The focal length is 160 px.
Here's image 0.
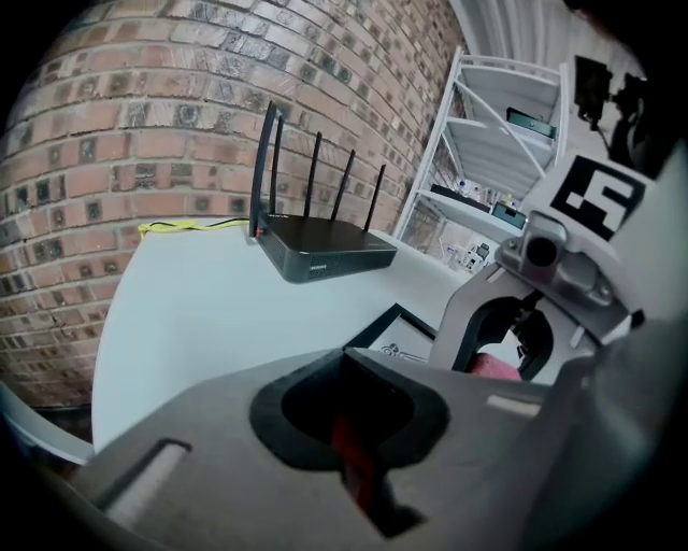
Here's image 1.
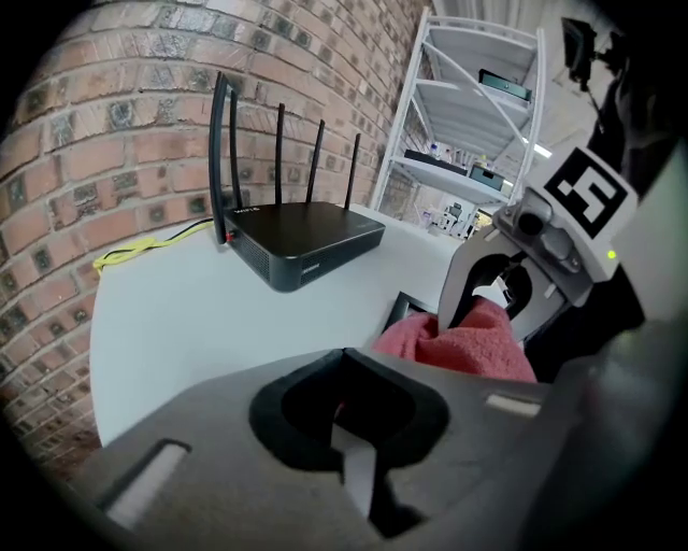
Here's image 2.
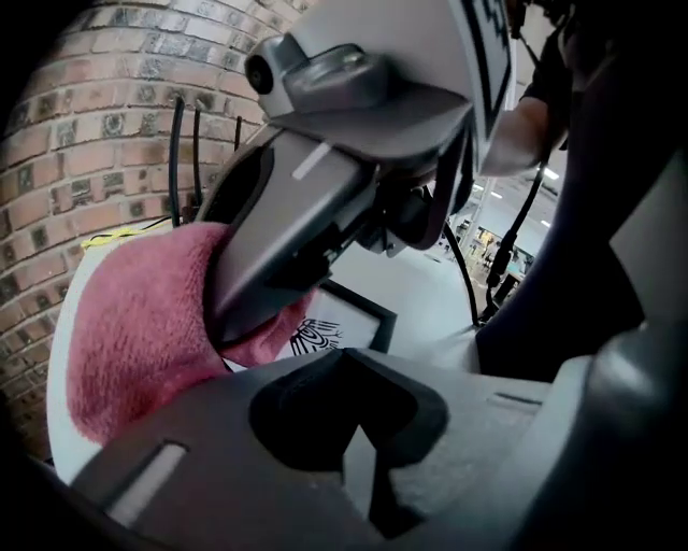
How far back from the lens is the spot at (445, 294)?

I'd estimate 27.0 centimetres.

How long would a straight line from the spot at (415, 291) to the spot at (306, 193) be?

That's roughly 24.9 centimetres.

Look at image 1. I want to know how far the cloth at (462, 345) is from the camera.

Its depth is about 7.7 centimetres.

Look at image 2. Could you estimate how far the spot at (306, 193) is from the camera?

Looks like 4.7 centimetres.

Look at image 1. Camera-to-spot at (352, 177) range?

Roughly 34.3 centimetres from the viewpoint.

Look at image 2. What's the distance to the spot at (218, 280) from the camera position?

About 5.6 centimetres from the camera.

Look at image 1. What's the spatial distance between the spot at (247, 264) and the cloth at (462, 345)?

Close to 22.4 centimetres.

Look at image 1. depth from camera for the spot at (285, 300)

Roughly 15.8 centimetres from the viewpoint.

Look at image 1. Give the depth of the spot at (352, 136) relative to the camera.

49.1 centimetres, roughly.

